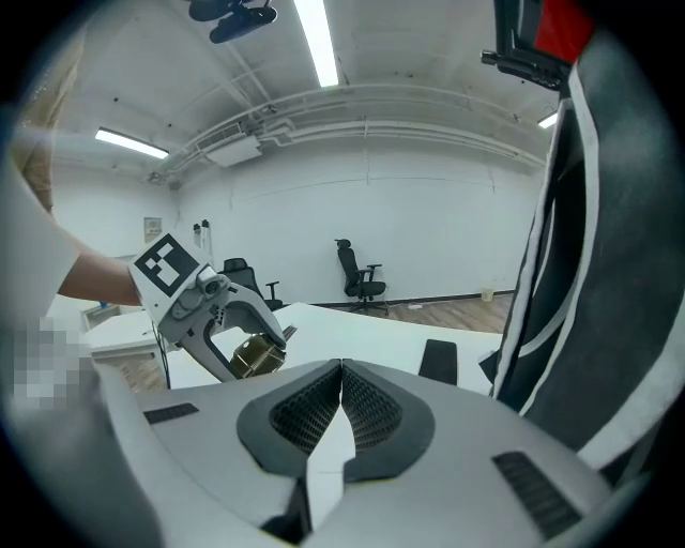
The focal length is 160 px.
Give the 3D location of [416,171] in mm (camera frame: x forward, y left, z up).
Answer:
(2394, -1282, 1849)

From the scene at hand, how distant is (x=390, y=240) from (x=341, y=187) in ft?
3.96

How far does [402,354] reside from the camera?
36.8cm

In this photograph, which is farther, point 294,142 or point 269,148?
point 269,148

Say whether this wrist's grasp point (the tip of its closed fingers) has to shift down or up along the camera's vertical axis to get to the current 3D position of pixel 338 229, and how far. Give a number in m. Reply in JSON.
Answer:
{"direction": "up", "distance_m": 0.859}

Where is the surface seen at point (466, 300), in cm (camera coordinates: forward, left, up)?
(267.8, -236.7, -43.9)

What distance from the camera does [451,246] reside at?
101.73 inches

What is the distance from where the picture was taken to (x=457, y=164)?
2.29 m

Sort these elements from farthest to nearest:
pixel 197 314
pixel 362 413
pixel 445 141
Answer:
pixel 445 141
pixel 197 314
pixel 362 413

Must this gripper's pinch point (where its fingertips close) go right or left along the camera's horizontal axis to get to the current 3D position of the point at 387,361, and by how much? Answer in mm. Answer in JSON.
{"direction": "right", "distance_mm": 113}

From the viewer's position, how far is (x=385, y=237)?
2633 millimetres

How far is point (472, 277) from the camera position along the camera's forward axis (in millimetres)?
2654

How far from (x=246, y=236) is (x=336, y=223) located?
1732mm

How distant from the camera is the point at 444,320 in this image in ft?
6.67

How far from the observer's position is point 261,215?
268.3cm

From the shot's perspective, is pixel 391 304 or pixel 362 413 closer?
pixel 362 413

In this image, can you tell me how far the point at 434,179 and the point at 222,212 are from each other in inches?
161.60

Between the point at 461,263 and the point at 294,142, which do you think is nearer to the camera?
the point at 294,142

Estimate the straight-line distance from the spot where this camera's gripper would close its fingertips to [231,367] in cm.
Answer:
13.6

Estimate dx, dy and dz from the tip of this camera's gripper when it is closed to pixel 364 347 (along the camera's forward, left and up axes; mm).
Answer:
(313, -64, -138)

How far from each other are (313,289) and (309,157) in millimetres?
2369

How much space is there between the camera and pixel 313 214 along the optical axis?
2.63m

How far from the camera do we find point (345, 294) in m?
2.84

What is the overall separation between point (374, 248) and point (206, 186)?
12.552ft

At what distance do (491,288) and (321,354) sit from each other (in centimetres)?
364.4

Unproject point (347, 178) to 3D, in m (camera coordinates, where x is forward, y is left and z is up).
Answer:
(2.493, -0.065, 1.685)

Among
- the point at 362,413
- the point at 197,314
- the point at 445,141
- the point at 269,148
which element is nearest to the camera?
the point at 362,413
